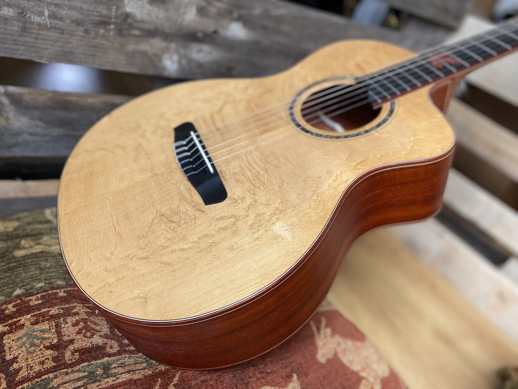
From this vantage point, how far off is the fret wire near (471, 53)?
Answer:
65.2 centimeters.
